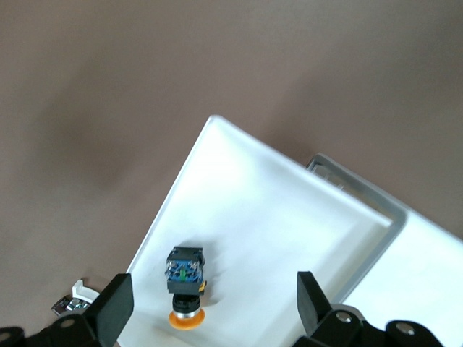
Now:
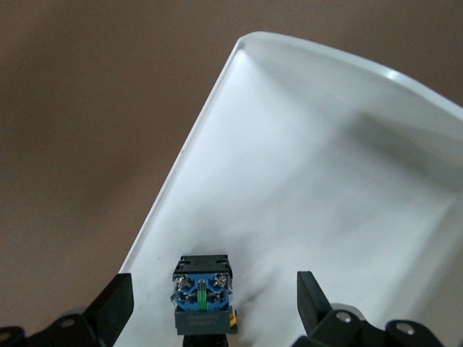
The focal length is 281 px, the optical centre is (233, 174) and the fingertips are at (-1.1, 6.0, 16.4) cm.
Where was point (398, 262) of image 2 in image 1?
[314, 261]
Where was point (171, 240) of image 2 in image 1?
[168, 236]
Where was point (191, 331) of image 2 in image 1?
[176, 292]
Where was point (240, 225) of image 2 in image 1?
[212, 229]
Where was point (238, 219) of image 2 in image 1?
[210, 226]
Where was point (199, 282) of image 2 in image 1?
[181, 265]
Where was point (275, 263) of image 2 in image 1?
[234, 254]
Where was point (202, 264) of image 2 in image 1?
[184, 254]
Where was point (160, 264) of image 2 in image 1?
[161, 250]
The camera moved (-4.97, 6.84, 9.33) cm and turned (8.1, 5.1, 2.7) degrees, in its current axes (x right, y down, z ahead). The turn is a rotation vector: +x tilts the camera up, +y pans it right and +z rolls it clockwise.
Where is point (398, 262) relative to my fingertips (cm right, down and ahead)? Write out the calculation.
Match in image 1: (314, 261)
Lens distortion: small
With the camera's turn undone = (314, 261) rotated by (-8.1, -5.1, -2.7) degrees = (296, 301)
Shift in x = 296 - 398 = -102 px
Pixels from centre = 296 - 233 = 63 px
Depth = (focal length * move right - pixels from centre * move ahead) / shift = (281 * (-4.97) - 63 * 9.33) / (-102) = (-1396.57 - 587.79) / (-102) = -1984.36 / (-102) = 19.5 cm
Right of the camera ~ 11.6 cm
Down from the camera ~ 6.2 cm
From the fingertips = (right, down, depth) - fingertips = (11.6, 6.2, 19.5) - (-1.1, 6.0, 16.4) = (12.7, 0.2, 3.1) cm
Would closing now pinch that exact spot? no
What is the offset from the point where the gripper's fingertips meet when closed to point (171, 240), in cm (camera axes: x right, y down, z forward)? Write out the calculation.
Match in image 1: (168, 236)
Lens distortion: small
With the camera's turn undone = (168, 236) rotated by (-8.1, -5.1, -2.7) degrees = (142, 285)
Shift in y = 285 - 240 = 45 px
Pixels from centre = 285 - 174 = 111 px
Depth = (focal length * move down - pixels from centre * move ahead) / shift = (281 * 6.84 - 111 * 9.33) / 45 = (1922.04 - 1035.63) / 45 = 886.41 / 45 = 19.7 cm
Right of the camera = (x - centre x) * depth / focal length = (171 - 233) * 19.7 / 281 = -4.3 cm
Down from the camera = (y - centre y) * depth / focal length = (240 - 174) * 19.7 / 281 = 4.6 cm
From the fingertips = (right, down, depth) - fingertips = (-4.3, 4.6, 19.7) - (-1.1, 6.0, 16.4) = (-3.2, -1.4, 3.3) cm
Would closing now pinch that exact spot? no
